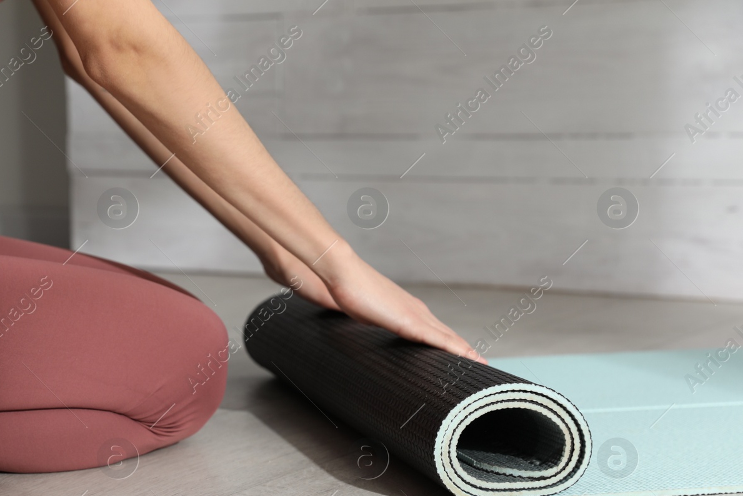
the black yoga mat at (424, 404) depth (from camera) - 142.4 cm.
